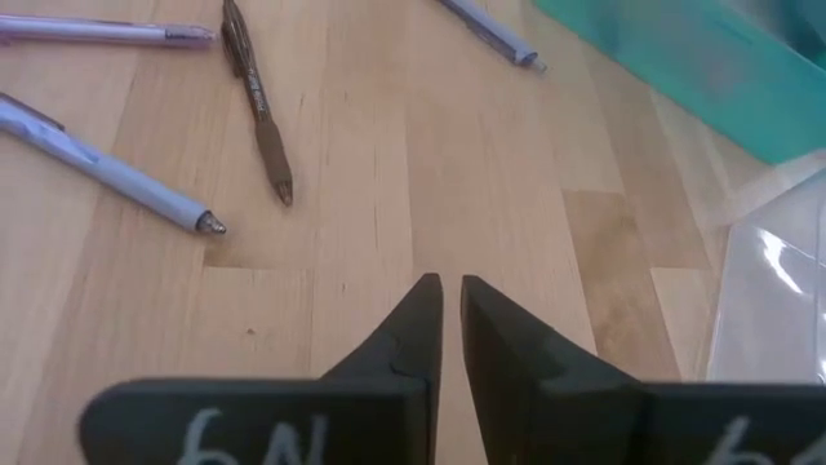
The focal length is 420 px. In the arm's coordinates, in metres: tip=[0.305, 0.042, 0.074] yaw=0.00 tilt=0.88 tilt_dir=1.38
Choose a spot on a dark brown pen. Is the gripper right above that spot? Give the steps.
Dark brown pen: at (234, 26)
Where the gripper would land: (392, 365)
Error right in the image ≈ -0.100 m
Error up in the image ≈ 0.178 m
Image right, in the arm's axes = (cos(yaw), sin(yaw)) = (cos(0.00), sin(0.00)) = (1.000, 0.000)
Image up, in the arm's axes = (-sin(yaw), cos(yaw)) = (0.000, 1.000)
Move = error right * image right + error up * image up = -0.100 * (1.000, 0.000) + 0.178 * (0.000, 1.000) = (-0.100, 0.178) m
New position = tip + move = (0.305, 0.042) + (-0.100, 0.178) = (0.205, 0.220) m
Distance to move = sqrt((-0.100)^2 + 0.178^2) = 0.204 m
Lined up (within 0.02 m)? 0.204 >= 0.02, so no
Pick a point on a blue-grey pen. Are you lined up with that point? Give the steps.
Blue-grey pen: at (23, 122)
Where the gripper would land: (392, 365)
Error right in the image ≈ -0.167 m
Error up in the image ≈ 0.089 m
Image right, in the arm's axes = (cos(yaw), sin(yaw)) = (cos(0.00), sin(0.00)) = (1.000, 0.000)
Image up, in the arm's axes = (-sin(yaw), cos(yaw)) = (0.000, 1.000)
Move = error right * image right + error up * image up = -0.167 * (1.000, 0.000) + 0.089 * (0.000, 1.000) = (-0.167, 0.089) m
New position = tip + move = (0.305, 0.042) + (-0.167, 0.089) = (0.138, 0.131) m
Distance to move = sqrt((-0.167)^2 + 0.089^2) = 0.189 m
Lined up (within 0.02 m)? 0.189 >= 0.02, so no
